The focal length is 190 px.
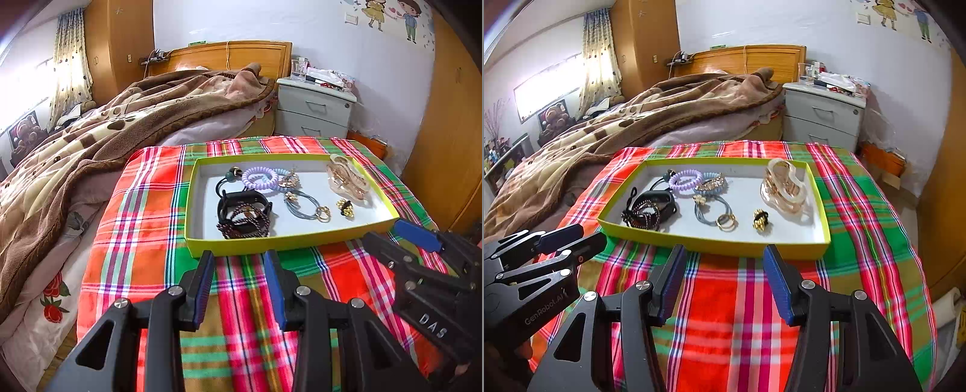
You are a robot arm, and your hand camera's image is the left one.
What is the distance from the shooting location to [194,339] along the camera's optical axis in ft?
0.428

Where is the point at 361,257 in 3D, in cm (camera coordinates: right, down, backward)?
(15.1, 6.1, -18.5)

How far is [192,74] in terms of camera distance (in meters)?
1.048

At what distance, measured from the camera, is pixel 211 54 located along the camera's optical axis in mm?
1096

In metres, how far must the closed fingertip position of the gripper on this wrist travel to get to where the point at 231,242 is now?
0.040

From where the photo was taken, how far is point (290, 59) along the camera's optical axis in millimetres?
901

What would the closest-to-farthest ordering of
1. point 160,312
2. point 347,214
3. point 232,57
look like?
point 160,312
point 347,214
point 232,57

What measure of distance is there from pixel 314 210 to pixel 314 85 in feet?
2.576

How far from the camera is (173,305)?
0.223 ft

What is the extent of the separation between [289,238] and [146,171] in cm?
26.7

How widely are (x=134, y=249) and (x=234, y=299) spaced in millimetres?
131

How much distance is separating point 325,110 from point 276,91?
280 millimetres

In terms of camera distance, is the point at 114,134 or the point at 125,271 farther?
the point at 114,134

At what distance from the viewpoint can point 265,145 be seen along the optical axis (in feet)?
1.172

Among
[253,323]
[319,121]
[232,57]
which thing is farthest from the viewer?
[232,57]

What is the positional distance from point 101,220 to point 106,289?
0.118 meters

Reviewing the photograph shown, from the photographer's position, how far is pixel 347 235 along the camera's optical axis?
18.9cm

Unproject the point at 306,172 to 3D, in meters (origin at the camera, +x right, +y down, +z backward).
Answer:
(0.116, -0.059, -0.296)

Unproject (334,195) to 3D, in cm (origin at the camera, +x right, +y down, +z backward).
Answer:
(14.8, -1.9, -25.9)

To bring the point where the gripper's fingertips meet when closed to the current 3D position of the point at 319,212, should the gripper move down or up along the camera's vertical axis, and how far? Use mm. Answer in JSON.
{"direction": "up", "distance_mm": 28}

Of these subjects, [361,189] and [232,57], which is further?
[232,57]

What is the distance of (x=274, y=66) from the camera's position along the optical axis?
0.969 meters

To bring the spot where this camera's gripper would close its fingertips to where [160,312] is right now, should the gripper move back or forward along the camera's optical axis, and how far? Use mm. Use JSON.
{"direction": "back", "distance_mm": 69}

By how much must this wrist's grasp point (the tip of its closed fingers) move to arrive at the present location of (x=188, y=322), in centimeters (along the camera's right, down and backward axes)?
(-2.0, 1.2, 6.7)

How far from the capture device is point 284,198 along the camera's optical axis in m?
0.241

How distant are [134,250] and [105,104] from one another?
2185mm

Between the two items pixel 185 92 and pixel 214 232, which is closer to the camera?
pixel 214 232
